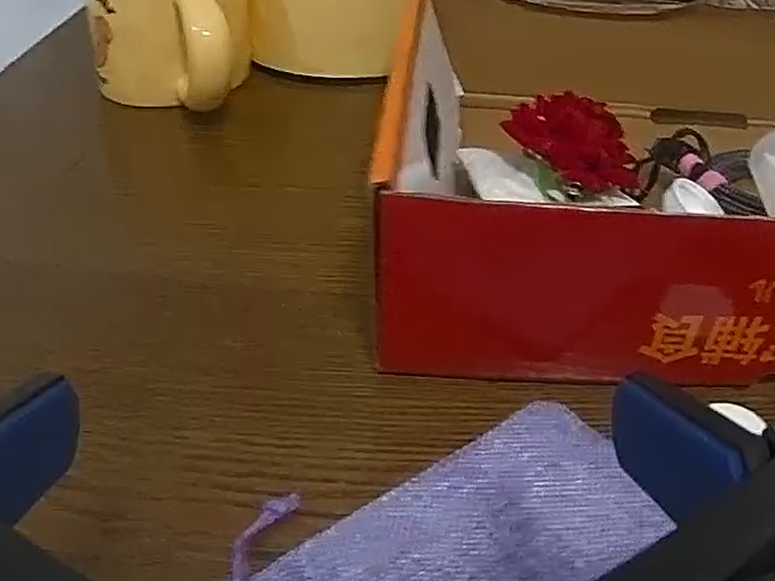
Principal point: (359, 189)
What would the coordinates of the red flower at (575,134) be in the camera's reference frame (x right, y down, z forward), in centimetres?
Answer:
(9.3, -1.6, 33.7)
